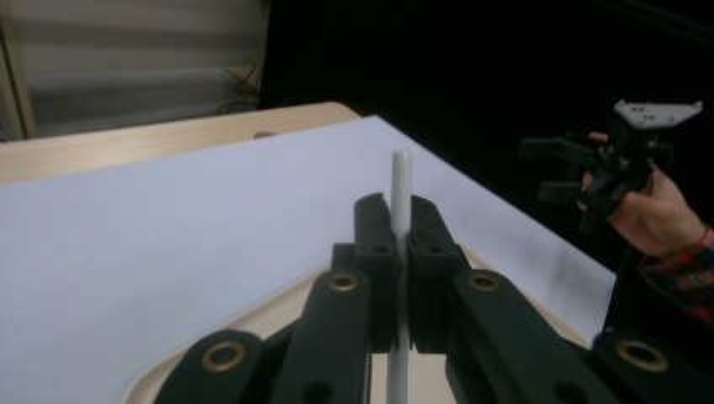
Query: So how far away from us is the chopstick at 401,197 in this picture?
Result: Depth: 9.1 centimetres.
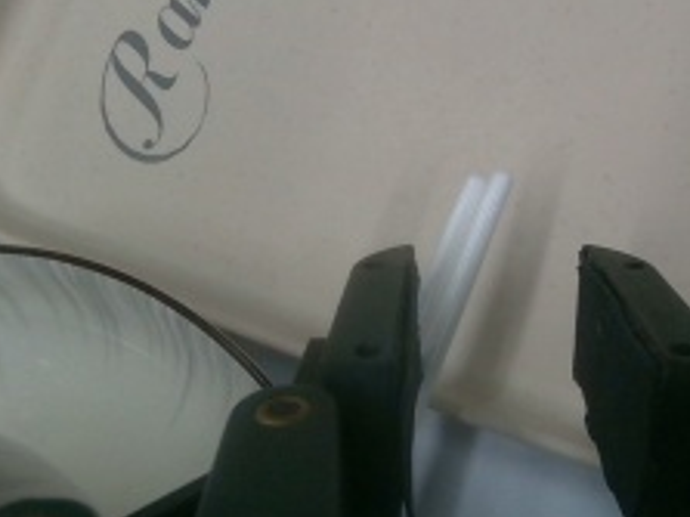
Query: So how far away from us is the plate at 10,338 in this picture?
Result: Depth: 15.7 centimetres.
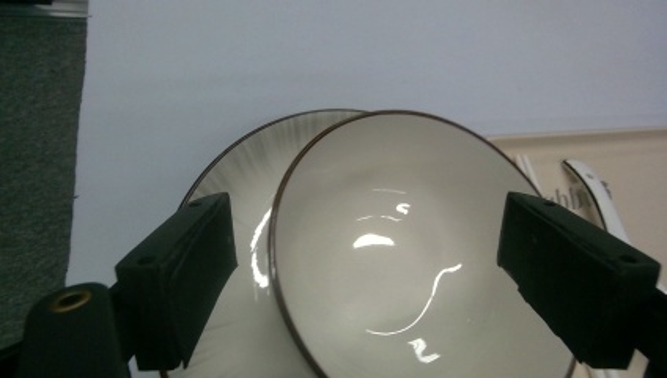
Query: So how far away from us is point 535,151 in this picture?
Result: Depth: 25.2 centimetres.
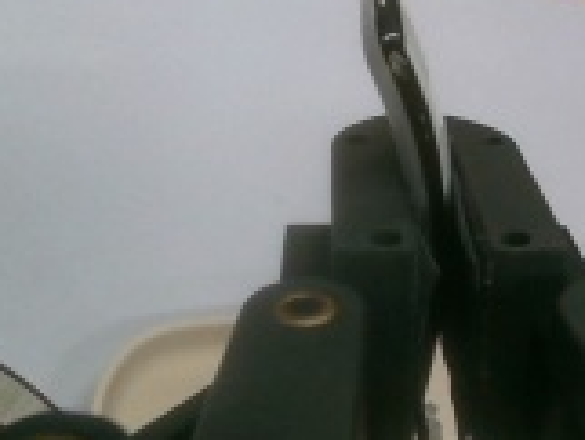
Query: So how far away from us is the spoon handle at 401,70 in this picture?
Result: Depth: 8.9 centimetres.
